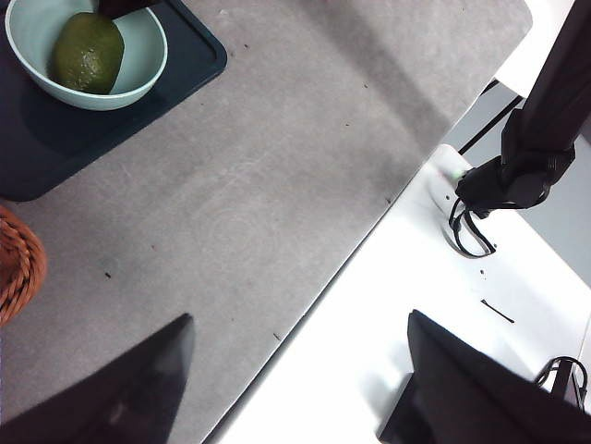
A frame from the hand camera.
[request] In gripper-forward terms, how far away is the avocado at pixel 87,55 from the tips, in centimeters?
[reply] approx. 27.5 cm
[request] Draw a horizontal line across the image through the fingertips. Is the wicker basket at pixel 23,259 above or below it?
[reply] above
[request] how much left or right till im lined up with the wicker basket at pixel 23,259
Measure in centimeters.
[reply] 18.3 cm left
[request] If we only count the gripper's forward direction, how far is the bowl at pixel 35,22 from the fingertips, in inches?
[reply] approx. 11.2 in
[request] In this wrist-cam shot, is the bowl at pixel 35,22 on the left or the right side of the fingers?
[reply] left
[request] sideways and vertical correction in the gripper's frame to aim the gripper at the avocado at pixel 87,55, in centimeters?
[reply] 18.1 cm left; 7.9 cm up
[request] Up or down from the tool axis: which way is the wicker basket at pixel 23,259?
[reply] down
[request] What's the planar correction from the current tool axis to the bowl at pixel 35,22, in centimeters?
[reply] 22.5 cm left; 10.5 cm up
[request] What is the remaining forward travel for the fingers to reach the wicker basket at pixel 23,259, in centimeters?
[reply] approx. 14.4 cm
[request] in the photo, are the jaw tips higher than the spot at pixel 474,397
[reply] yes
